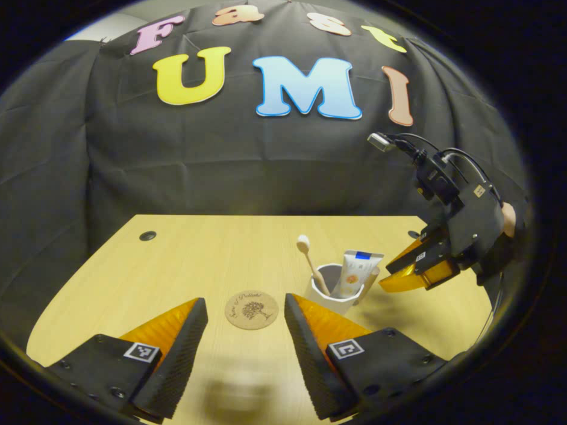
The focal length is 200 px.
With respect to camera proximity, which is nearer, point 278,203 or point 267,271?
point 267,271

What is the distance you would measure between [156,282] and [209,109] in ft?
2.182

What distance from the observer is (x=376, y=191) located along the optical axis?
0.735 meters

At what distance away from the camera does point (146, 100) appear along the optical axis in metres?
0.501

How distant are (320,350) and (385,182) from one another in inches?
31.46

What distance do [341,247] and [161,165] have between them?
2.375 ft

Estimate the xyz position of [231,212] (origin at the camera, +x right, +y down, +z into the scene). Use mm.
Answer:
(-204, 1, 733)

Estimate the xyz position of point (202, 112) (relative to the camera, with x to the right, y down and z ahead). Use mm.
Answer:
(-274, -428, 576)

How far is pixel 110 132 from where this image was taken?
51.5 centimetres

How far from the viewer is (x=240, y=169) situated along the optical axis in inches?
26.60

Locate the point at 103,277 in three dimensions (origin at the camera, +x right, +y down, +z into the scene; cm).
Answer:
(-42.3, 18.1, 28.7)

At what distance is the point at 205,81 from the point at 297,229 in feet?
2.296

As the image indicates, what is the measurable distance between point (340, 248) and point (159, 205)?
70.7 cm

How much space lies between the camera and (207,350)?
21.8 centimetres

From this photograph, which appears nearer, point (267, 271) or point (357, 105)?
point (267, 271)

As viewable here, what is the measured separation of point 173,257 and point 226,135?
1.653 feet

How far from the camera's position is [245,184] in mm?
699

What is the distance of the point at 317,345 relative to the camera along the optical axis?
0.076m

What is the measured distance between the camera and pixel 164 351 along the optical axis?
0.056 m

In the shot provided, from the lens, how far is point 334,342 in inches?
3.06

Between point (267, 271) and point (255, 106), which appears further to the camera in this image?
point (255, 106)
